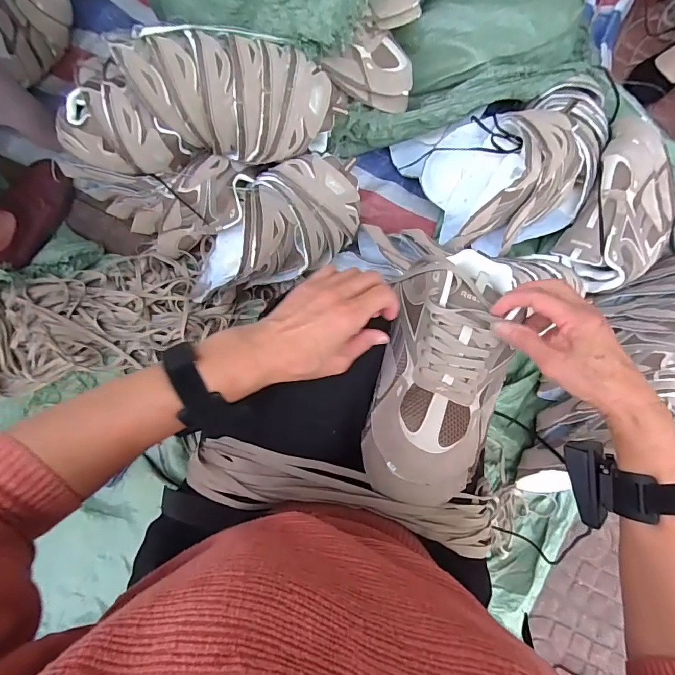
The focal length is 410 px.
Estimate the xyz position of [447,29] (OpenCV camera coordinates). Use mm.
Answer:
(177, -496, 655)

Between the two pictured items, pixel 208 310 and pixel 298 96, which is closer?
pixel 298 96

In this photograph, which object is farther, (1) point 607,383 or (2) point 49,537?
(2) point 49,537

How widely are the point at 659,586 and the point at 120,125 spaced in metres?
0.778

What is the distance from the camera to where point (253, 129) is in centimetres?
59.4

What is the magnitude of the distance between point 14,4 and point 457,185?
2.720ft

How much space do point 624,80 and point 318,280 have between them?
35.49 inches

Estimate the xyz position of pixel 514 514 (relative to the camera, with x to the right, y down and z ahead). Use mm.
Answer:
(337, 337, 775)

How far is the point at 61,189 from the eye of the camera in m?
0.761

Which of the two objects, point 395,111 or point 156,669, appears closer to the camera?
point 156,669

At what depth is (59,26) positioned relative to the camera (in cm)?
74.8

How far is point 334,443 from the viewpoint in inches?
16.41

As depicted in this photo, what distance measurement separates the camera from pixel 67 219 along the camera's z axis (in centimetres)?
78.1

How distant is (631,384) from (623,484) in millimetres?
78

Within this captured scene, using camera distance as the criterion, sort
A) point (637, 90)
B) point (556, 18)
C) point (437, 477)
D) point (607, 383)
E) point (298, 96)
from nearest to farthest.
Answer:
point (607, 383), point (437, 477), point (298, 96), point (556, 18), point (637, 90)

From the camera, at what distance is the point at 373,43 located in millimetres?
636

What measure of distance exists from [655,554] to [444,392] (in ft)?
0.622

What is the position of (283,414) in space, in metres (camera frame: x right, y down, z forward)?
(-0.051, 0.072, 0.381)

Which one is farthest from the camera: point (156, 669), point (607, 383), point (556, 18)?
point (556, 18)

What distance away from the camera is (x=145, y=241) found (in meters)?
0.786

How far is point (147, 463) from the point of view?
0.756m

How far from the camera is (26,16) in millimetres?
712

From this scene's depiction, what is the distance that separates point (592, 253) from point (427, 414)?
0.524 meters
